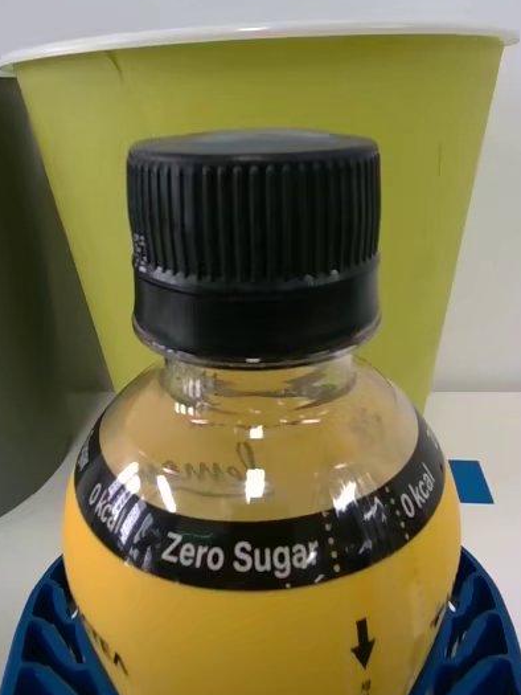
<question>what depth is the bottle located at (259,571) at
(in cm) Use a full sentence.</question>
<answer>The bottle located at (259,571) appears at a camera distance of 7.4 cm.</answer>
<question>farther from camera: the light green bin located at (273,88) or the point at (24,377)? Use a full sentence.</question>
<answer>Comparing the point at (24,377) and the light green bin located at (273,88), the more distant object is the point at (24,377).</answer>
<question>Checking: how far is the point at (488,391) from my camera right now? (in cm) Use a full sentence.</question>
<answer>The point at (488,391) is at a depth of 40.2 cm.</answer>
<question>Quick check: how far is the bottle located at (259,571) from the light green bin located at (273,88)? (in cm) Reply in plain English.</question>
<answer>Straight-line distance, the bottle located at (259,571) to the light green bin located at (273,88): 12.2 cm.</answer>
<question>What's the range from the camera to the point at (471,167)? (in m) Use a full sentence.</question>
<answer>The distance between the lens and the point at (471,167) is 0.199 m.</answer>
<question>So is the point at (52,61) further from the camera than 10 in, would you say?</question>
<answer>no</answer>
